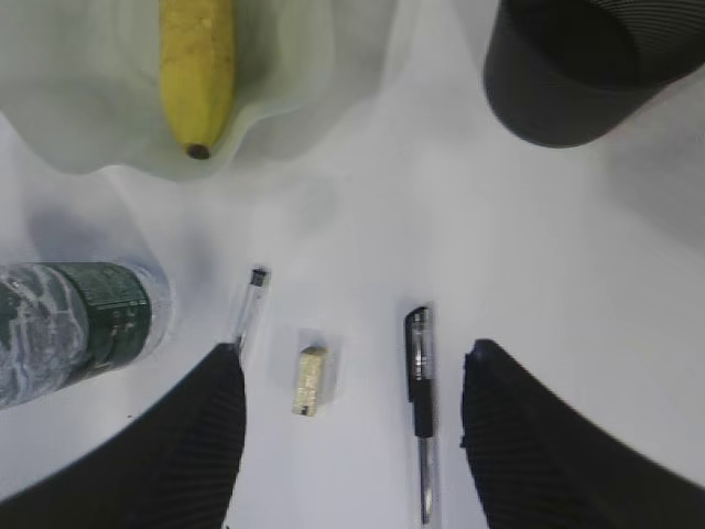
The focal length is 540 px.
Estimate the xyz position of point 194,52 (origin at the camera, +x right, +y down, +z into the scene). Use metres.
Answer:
(-0.081, -0.098, 0.276)

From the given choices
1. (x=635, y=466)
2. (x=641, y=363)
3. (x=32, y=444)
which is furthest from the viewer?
(x=32, y=444)

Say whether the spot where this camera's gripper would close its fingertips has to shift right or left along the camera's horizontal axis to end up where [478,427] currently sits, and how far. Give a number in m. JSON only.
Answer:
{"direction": "right", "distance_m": 0.025}

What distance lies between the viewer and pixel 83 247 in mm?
334

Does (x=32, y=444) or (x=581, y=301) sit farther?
(x=32, y=444)

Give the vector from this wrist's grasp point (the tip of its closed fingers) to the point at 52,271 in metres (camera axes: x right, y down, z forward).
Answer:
(-0.133, -0.013, 0.121)

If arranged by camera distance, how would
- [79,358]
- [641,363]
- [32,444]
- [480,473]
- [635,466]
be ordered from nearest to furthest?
1. [635,466]
2. [480,473]
3. [79,358]
4. [641,363]
5. [32,444]

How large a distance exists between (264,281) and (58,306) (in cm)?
11.2

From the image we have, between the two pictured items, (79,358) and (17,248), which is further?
(17,248)

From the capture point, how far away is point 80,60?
0.327 m

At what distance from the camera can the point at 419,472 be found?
0.965ft

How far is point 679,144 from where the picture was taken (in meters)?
0.282

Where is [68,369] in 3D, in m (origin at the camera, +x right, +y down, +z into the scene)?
(-0.121, 0.053, 0.231)

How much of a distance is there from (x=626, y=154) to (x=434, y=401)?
0.166 meters

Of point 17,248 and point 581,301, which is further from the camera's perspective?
point 17,248

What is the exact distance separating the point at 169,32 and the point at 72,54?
0.084 meters

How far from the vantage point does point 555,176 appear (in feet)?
0.956

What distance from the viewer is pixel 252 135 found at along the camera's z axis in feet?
1.047

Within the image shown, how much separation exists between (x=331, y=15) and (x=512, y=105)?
0.123 m

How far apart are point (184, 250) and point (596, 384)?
24.1 cm

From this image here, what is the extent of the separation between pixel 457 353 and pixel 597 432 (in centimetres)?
21.7

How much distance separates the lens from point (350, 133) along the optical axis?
0.310 metres

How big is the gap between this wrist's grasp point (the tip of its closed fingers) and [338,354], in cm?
18.9

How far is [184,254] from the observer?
1.059ft

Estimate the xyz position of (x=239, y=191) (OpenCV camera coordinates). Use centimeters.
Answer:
(-6.8, -3.1, 31.9)

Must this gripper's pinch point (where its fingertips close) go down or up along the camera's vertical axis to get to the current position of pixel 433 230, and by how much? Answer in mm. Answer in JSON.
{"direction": "up", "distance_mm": 33}

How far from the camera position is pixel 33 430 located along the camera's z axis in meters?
0.337
